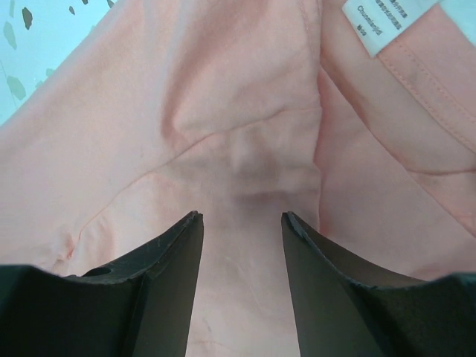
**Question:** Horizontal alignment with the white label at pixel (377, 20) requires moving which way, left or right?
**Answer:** Right.

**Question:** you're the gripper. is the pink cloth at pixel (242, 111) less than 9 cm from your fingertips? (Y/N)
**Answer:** Y.

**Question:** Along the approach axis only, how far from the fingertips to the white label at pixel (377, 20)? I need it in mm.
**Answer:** 55 mm.

